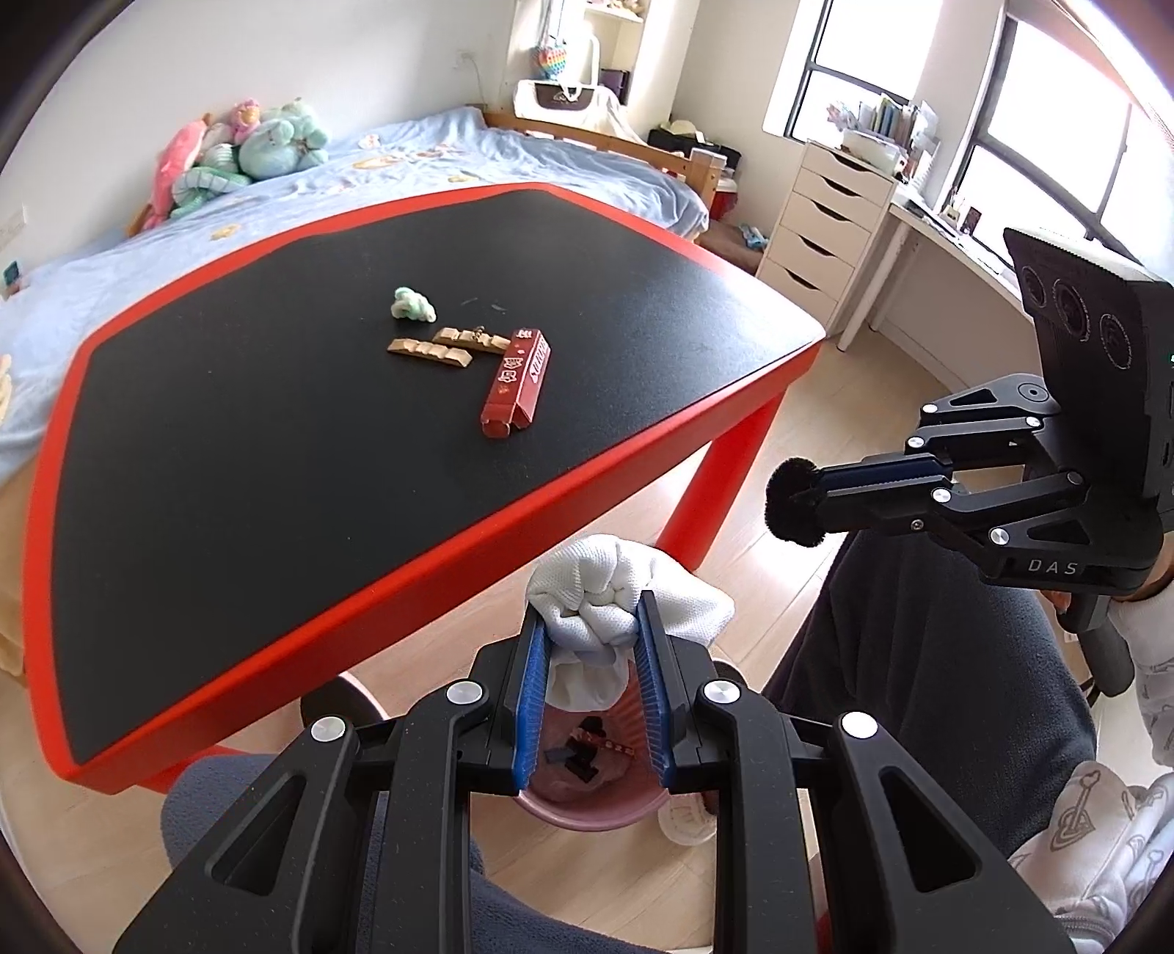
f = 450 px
Query: Which object has the greater depth, the bed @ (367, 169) or the black table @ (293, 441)?
(A) the bed (B) the black table
Result: A
Query: Would you mind estimating how wide the red wrapper box is?
(A) 1 cm (B) 12 cm (C) 6 cm (D) 3 cm
Result: D
Query: What depth would a depth sensor at the camera report for the red wrapper box?
(A) 24 cm (B) 95 cm (C) 48 cm (D) 12 cm
Result: A
Query: Compare the green crumpled wad with the crumpled white cloth: which one is closer to the camera?
(A) the crumpled white cloth (B) the green crumpled wad
Result: A
